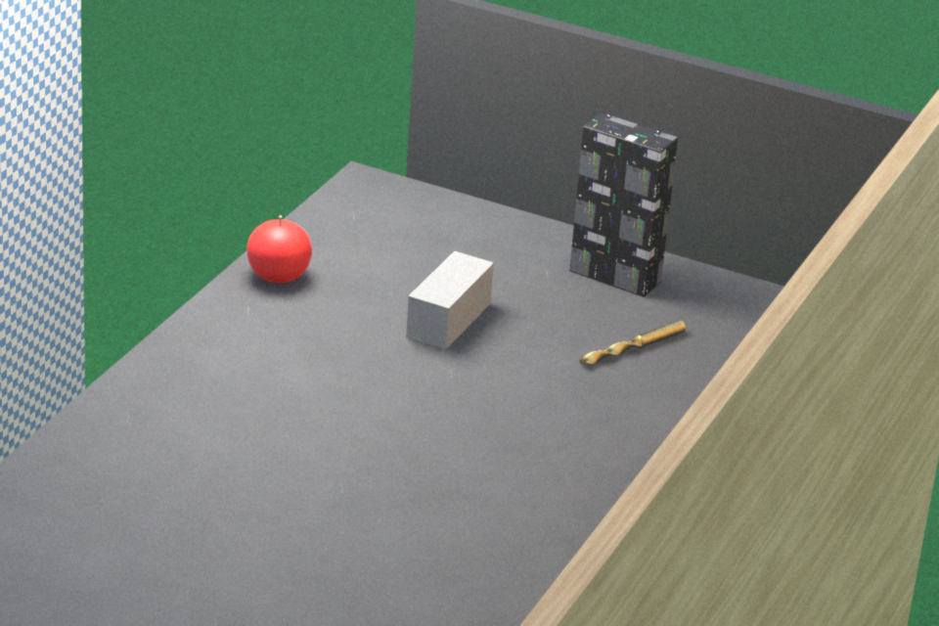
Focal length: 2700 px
Where along the depth axis is the spot at (659, 133), counting from the camera? No need to be exact. Say it as you would aloud.
Answer: Two hundred sixty-seven centimetres
distance from camera to the spot at (635, 162)? No need to be exact. Say it as you would aloud.
Answer: Two hundred sixty-six centimetres
How much distance separates the camera from the block at (449, 299)? No need to be exact. Say it as you would aloud.
Answer: Two hundred sixty-one centimetres
Which is closer to the camera if you compare the spot at (760, 336) and the spot at (598, 144)?
Answer: The spot at (760, 336)
